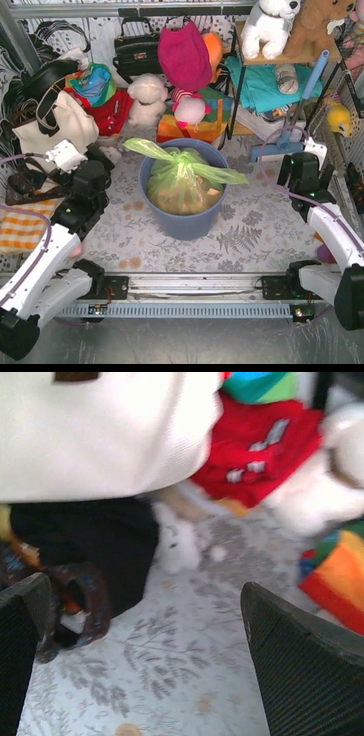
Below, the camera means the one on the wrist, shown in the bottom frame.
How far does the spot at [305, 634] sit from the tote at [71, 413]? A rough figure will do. Around 272 millimetres.
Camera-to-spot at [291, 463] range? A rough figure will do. Around 404 millimetres.
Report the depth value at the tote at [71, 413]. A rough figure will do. Around 286 millimetres.
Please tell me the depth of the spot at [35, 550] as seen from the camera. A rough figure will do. Around 322 millimetres.
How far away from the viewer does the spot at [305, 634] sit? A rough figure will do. Around 94 millimetres.
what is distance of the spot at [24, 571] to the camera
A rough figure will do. Around 305 millimetres.
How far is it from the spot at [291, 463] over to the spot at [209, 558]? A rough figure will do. Around 152 millimetres.
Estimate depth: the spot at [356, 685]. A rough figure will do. Around 72 millimetres.
